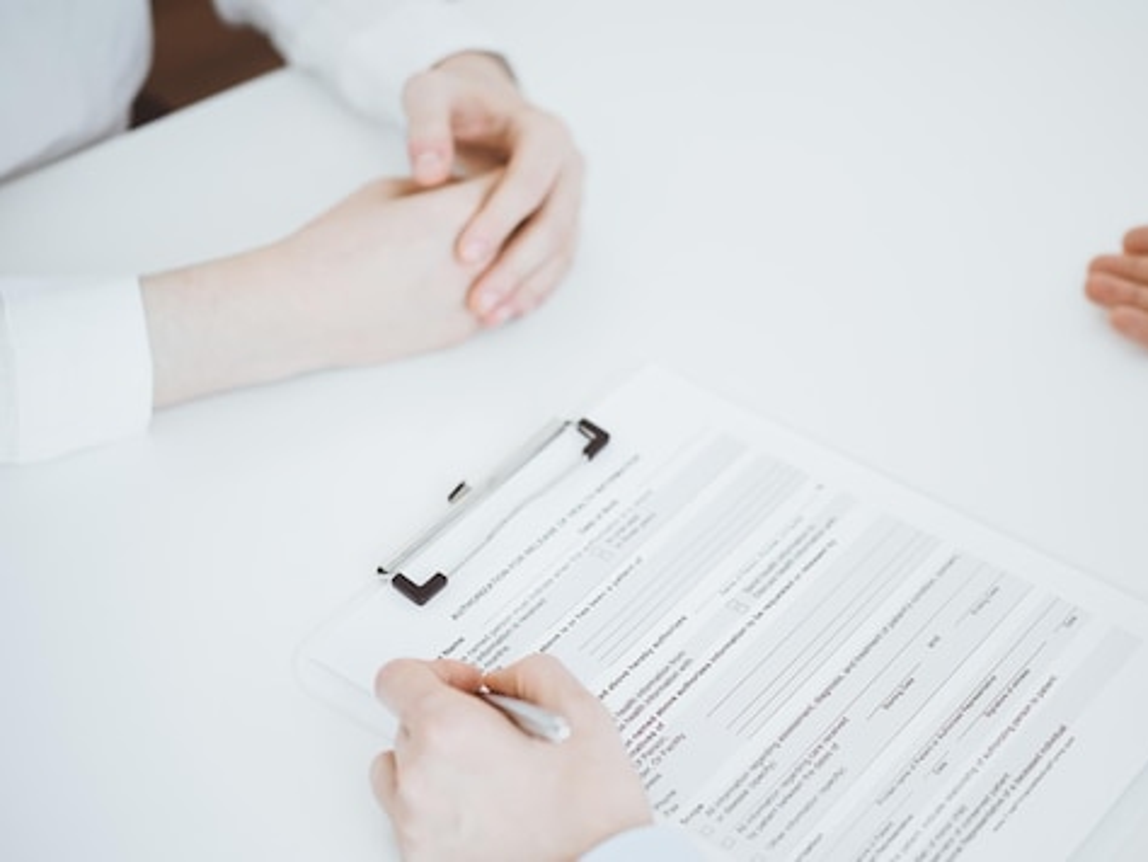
Guess the length of the metal clip on clipboard located at (480, 495). I need it in centimeters. Answer in JSON.

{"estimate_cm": 12.1}

